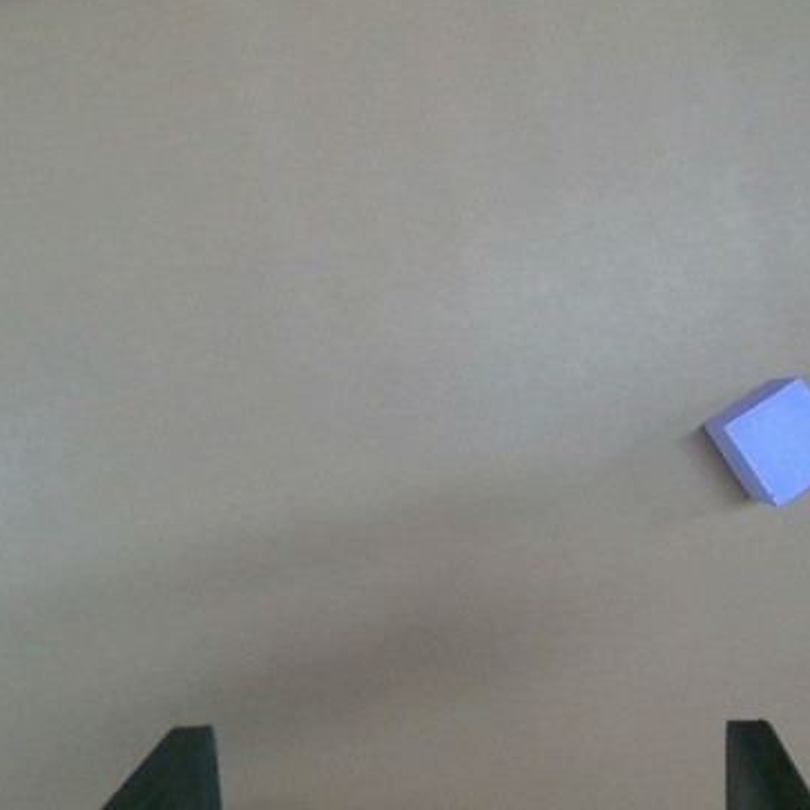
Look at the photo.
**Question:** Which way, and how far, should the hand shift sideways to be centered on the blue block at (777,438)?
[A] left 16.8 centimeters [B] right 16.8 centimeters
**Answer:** [B]

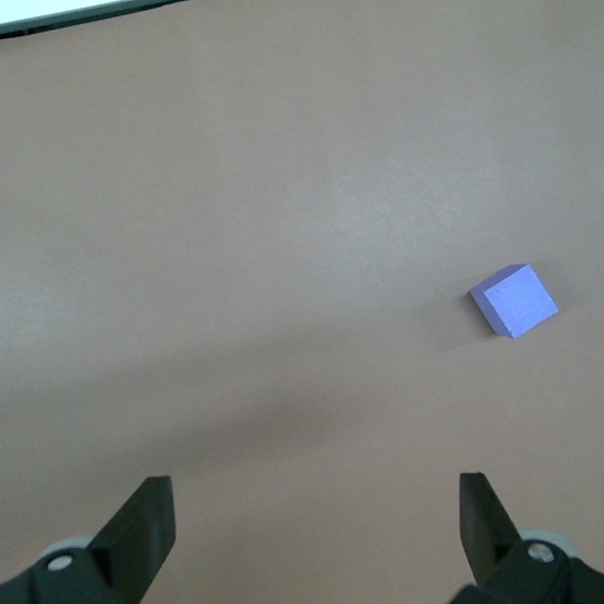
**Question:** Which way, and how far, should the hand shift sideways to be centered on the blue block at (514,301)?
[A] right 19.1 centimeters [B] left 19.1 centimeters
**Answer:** [A]

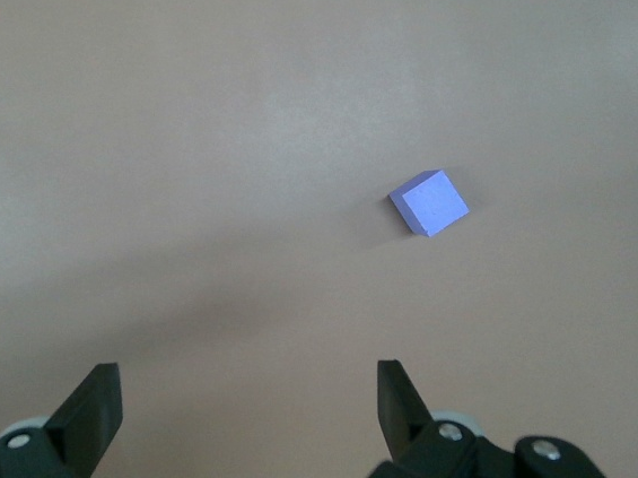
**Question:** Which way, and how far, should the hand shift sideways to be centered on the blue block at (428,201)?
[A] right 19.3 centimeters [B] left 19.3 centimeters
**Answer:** [A]

